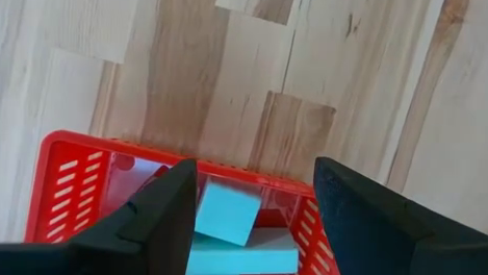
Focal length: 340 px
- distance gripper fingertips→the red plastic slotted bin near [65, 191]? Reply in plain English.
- The gap is 4.3 in.
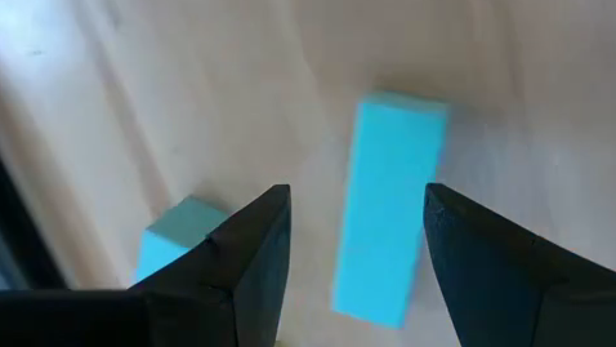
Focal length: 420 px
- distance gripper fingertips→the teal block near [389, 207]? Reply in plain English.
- The gap is 1.2 in.
